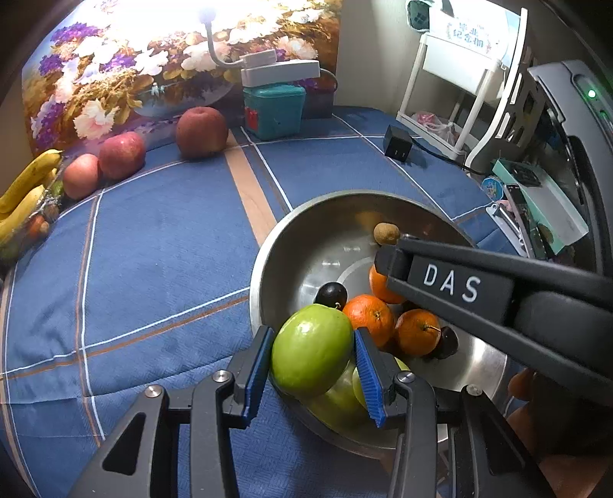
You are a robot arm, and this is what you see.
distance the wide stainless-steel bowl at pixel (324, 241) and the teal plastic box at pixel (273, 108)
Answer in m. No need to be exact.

About 0.22 metres.

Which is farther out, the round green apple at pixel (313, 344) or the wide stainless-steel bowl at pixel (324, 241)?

The wide stainless-steel bowl.

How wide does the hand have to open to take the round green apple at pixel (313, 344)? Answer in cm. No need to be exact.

About 3 centimetres.

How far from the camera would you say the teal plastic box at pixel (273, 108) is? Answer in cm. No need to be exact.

About 27 centimetres.

